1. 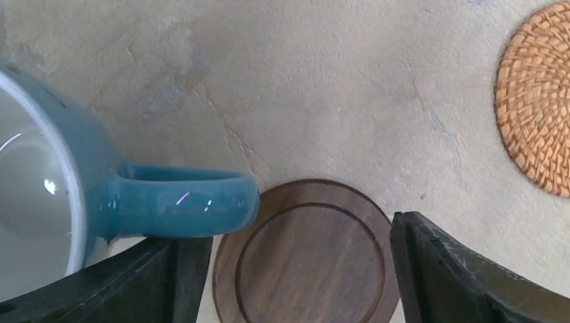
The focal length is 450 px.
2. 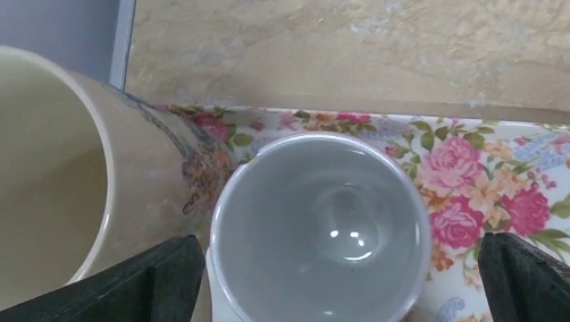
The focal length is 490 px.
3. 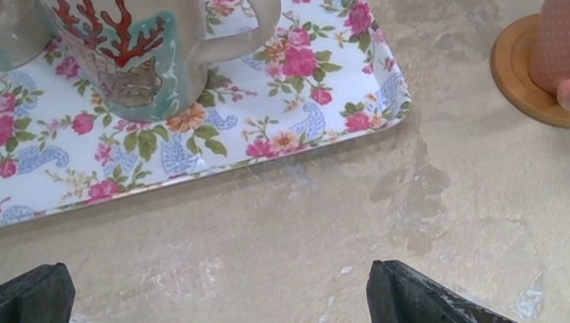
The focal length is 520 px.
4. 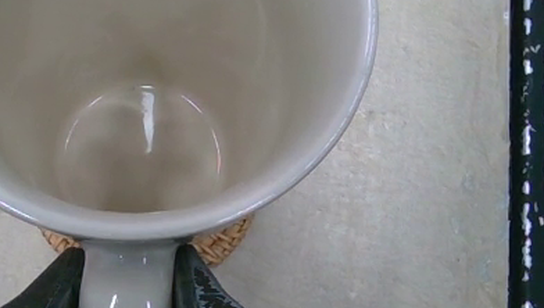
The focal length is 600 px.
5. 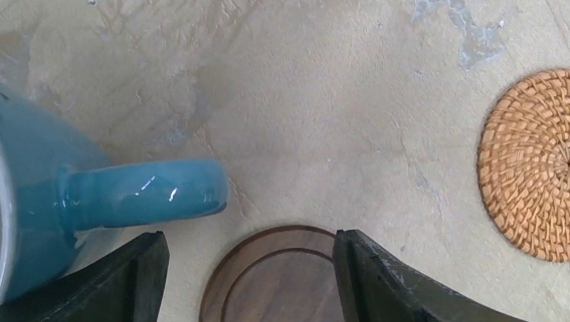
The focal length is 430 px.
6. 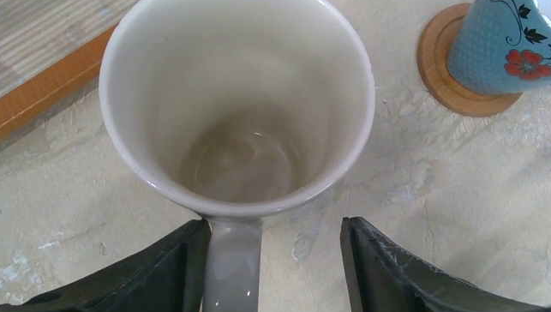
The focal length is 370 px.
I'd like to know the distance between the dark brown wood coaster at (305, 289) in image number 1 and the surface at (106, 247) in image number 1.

about 11.2 cm

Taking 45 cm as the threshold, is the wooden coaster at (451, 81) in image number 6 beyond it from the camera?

no

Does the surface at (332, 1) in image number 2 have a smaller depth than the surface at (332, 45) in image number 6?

no

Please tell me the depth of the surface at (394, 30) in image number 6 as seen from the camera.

about 28.2 cm

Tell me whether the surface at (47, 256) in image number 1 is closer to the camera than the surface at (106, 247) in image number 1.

no

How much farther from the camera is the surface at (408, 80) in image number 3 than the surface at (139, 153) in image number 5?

15.0 cm

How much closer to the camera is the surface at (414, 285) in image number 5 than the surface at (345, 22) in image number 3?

27.4 cm

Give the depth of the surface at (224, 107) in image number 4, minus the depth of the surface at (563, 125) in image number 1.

-5.0 cm

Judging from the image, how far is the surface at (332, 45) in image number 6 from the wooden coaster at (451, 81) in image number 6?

about 17.1 cm

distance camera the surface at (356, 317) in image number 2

about 19.4 cm

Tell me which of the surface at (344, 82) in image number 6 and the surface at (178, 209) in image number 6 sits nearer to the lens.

the surface at (344, 82) in image number 6

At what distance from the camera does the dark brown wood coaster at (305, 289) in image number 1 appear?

about 21.0 cm

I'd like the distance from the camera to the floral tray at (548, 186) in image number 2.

about 25.0 cm

